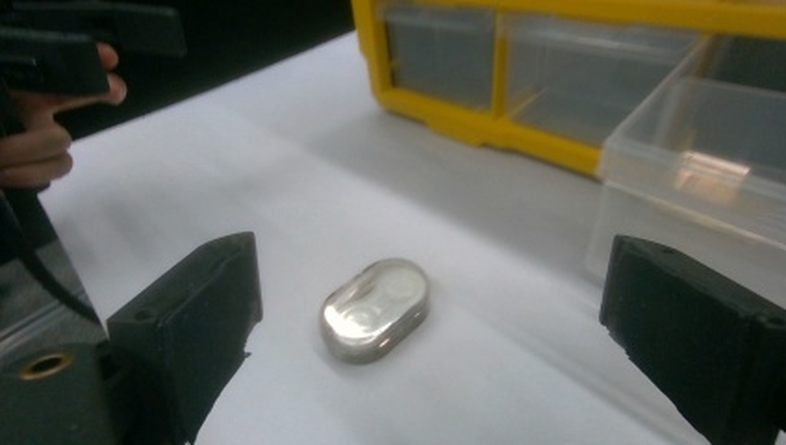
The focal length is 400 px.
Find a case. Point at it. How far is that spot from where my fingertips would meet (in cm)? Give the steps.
Where the fingertips would meet: at (424, 245), depth ≈ 11.2 cm
Case: at (375, 308), depth ≈ 20.6 cm
Forward = object depth - fingertip depth = 20.6 - 11.2 = 9.4 cm
Right of the fingertips ≈ -1.7 cm
Down from the fingertips ≈ 3.8 cm
Straight-line distance = √(forward² + right² + down²) = √(9.4² + (-1.7)² + 3.8²) = 10.3 cm
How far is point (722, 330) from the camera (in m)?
0.064
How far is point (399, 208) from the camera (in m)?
0.291
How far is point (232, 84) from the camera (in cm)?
51.0
